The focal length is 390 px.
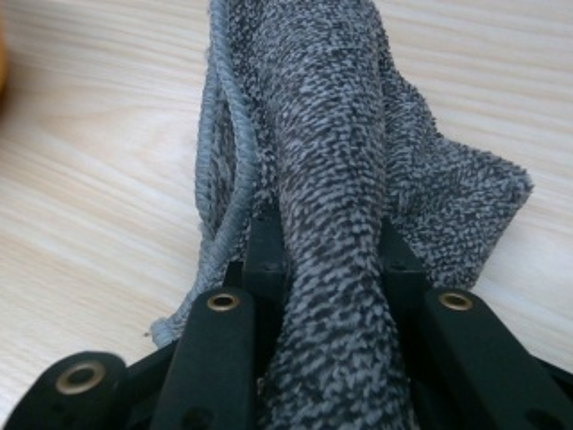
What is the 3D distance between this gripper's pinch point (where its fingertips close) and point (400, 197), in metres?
0.029

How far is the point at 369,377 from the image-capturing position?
67 millimetres

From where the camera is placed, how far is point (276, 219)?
95mm

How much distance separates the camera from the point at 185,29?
0.210m

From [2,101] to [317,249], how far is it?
20.0 centimetres

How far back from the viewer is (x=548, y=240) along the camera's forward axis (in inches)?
5.40

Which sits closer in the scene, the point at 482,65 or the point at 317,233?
the point at 317,233

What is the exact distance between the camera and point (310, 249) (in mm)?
79

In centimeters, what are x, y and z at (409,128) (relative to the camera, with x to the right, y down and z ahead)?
(4.0, -2.8, 12.7)

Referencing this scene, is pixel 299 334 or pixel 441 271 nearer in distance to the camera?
pixel 299 334

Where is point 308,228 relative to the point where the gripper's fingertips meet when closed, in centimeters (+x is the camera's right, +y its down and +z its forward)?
(-0.3, -0.4, -3.2)

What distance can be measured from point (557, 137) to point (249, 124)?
131 mm

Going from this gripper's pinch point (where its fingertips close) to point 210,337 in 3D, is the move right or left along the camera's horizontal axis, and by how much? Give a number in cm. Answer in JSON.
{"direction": "left", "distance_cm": 2.0}

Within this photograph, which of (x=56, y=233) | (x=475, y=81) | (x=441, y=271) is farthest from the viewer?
(x=475, y=81)

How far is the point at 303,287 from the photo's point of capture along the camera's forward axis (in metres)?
0.075

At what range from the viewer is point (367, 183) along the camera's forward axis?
0.277 feet

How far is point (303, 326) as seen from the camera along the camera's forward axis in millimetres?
72

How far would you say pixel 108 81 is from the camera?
195 mm

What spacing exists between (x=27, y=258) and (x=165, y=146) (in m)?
0.071

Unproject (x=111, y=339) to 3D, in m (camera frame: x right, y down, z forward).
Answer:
(-0.060, 0.043, 0.133)

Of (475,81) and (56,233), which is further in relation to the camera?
(475,81)

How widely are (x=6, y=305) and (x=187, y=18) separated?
0.167 meters

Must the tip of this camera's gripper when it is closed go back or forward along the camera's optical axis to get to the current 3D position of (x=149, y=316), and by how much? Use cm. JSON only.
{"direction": "forward", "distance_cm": 2.4}

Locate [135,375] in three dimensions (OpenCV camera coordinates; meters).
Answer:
(-0.025, 0.027, 0.065)

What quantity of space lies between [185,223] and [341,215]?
0.089 metres

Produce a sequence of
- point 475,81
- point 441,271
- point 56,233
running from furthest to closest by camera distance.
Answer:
1. point 475,81
2. point 56,233
3. point 441,271

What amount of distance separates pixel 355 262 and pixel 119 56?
0.617ft
